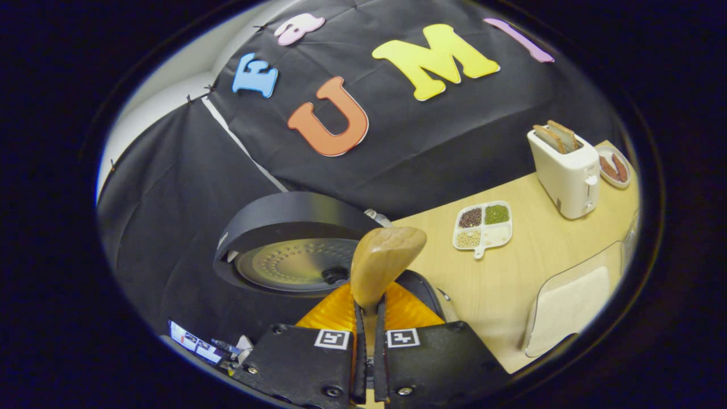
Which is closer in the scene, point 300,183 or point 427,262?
point 427,262

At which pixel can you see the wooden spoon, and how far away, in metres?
[383,262], 0.084 metres

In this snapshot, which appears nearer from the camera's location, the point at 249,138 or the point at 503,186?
the point at 503,186

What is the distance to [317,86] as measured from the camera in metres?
0.529

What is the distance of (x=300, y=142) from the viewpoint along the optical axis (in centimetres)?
66.3

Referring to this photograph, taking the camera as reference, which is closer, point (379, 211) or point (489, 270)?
point (489, 270)

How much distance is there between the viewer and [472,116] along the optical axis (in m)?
0.442

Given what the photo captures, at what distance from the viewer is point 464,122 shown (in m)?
0.467

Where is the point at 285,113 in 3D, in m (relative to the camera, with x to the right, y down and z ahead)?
(-0.323, -0.437, 0.594)

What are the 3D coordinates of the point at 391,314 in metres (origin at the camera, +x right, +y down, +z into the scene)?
(0.015, 0.069, 0.088)

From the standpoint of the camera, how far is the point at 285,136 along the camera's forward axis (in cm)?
64.3

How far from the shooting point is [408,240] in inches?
3.27

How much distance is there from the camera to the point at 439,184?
63.1cm

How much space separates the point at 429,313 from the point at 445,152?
59.9cm

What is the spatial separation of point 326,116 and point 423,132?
36.2 centimetres

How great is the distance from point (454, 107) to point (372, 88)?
28.3 cm

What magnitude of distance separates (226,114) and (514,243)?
3.879ft

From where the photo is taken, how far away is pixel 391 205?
74.9cm
